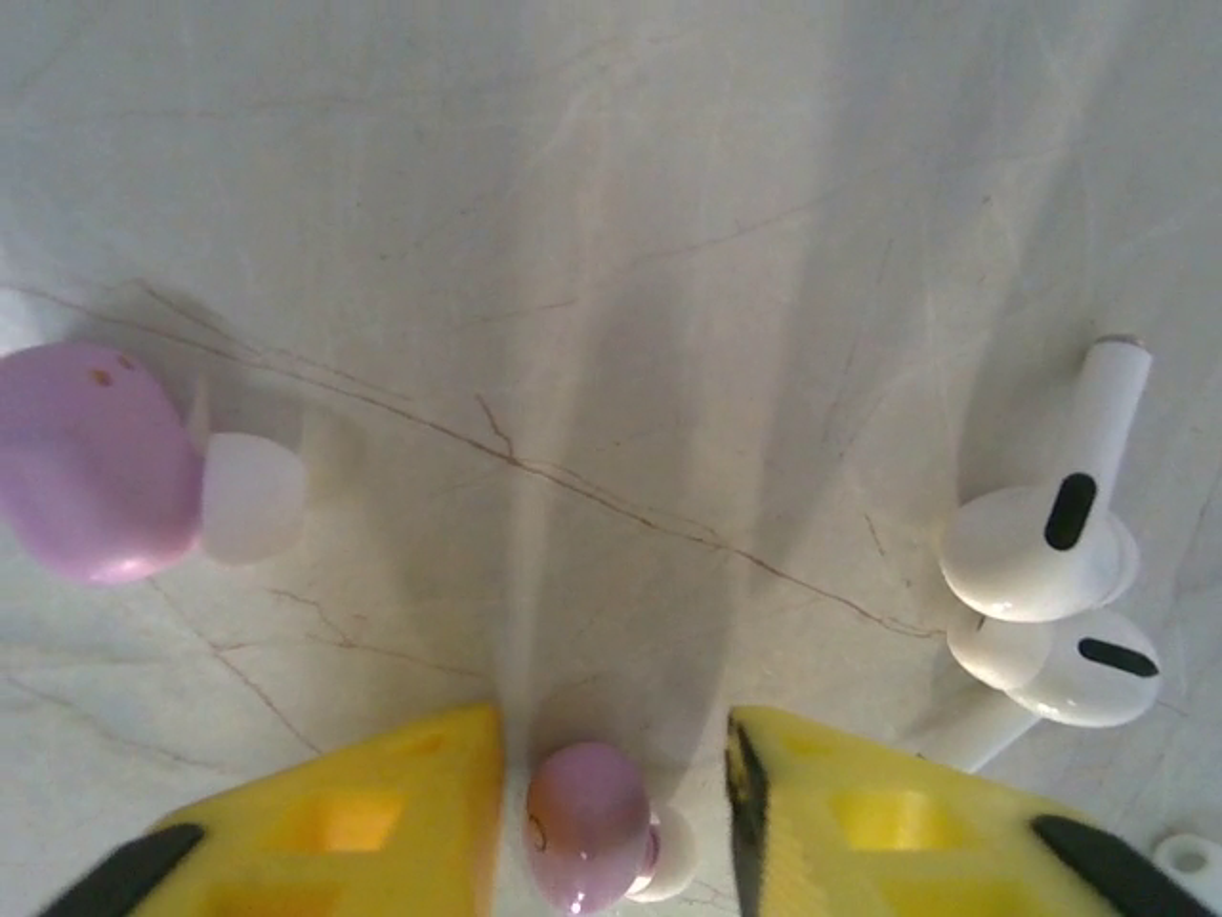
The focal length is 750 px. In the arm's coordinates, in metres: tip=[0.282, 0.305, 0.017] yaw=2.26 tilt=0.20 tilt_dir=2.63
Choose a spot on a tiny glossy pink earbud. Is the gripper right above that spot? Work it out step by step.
Tiny glossy pink earbud: at (583, 828)
Spot straight below the gripper: (614, 744)
Gap right in the picture ~ -0.005 m
Gap up in the picture ~ -0.005 m
Picture right, in the arm's axes = (cos(yaw), sin(yaw)) = (cos(2.26), sin(2.26)) = (-0.636, 0.772)
Picture up, in the arm's axes = (-sin(yaw), cos(yaw)) = (-0.772, -0.636)
Move = gap right * picture right + gap up * picture up = -0.005 * (-0.636, 0.772) + (-0.005) * (-0.772, -0.636) = (0.007, -0.001) m
New position = tip + move = (0.282, 0.305) + (0.007, -0.001) = (0.289, 0.304) m
Distance to move = sqrt(0.007**2 + (-0.001)**2) = 0.007 m
Lined up (within 0.02 m)? 0.007 < 0.02, so yes
